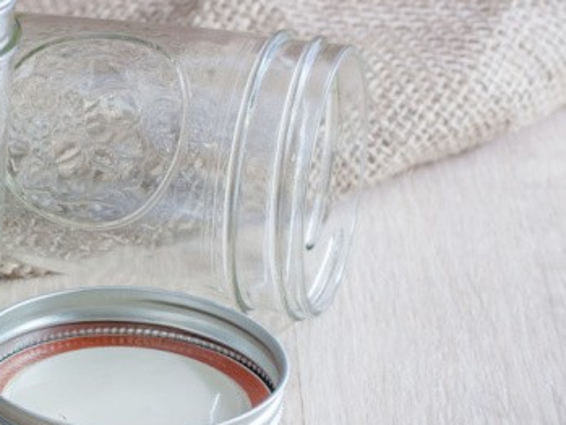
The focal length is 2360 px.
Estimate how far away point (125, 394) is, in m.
0.557
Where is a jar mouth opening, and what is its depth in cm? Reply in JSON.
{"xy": [297, 176], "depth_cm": 58.4}
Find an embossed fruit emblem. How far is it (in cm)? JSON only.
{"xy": [94, 130], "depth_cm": 60.1}
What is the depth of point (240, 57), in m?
0.597
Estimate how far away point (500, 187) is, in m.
0.683
